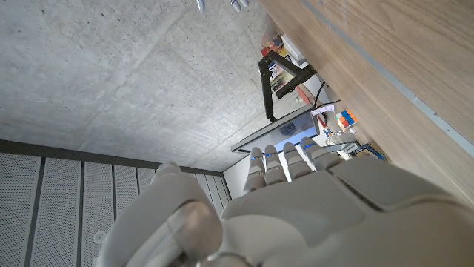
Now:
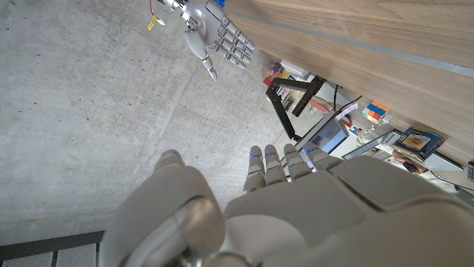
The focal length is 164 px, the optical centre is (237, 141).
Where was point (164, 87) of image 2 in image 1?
[149, 10]
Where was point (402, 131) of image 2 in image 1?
[360, 144]
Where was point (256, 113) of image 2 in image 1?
[245, 81]
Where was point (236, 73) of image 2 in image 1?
[236, 29]
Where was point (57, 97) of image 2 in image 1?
out of view
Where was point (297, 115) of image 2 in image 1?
[279, 97]
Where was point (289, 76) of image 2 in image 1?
[287, 56]
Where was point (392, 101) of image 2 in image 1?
[361, 114]
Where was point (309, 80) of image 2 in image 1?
[302, 66]
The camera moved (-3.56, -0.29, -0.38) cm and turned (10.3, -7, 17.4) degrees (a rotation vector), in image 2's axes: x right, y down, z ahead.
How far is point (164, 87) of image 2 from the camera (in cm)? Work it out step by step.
Match in image 1: (149, 10)
Lens distortion: small, but non-square pixels can throw off triangulation
Estimated depth ~ 89.8 cm
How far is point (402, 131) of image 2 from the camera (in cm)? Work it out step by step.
Match in image 1: (360, 144)
Lens distortion: small
Corrected for the turn = (360, 144) rotated by (-10.3, 7, -17.4) degrees = (393, 131)
Disparity in x = 393 - 402 = -9 px, too small to triangulate
Estimated depth ~ 69.3 cm
